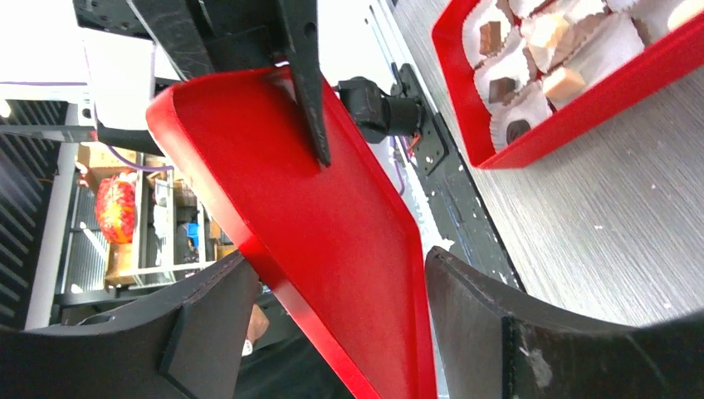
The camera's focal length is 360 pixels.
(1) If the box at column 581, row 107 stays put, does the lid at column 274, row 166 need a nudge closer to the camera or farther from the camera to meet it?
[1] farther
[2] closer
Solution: 1
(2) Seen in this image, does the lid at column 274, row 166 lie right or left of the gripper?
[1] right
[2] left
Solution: 2
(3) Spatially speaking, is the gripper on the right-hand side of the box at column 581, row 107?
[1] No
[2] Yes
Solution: 1
